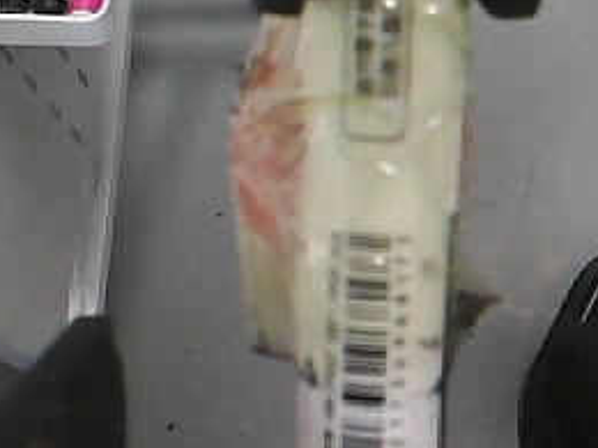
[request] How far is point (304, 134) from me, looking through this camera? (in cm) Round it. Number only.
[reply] 10
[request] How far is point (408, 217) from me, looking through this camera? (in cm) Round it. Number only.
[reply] 10
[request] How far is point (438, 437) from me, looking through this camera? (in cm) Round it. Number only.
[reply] 11
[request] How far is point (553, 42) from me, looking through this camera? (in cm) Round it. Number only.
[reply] 120
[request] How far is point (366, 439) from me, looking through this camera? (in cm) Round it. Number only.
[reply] 10
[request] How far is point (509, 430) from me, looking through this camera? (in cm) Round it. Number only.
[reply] 109
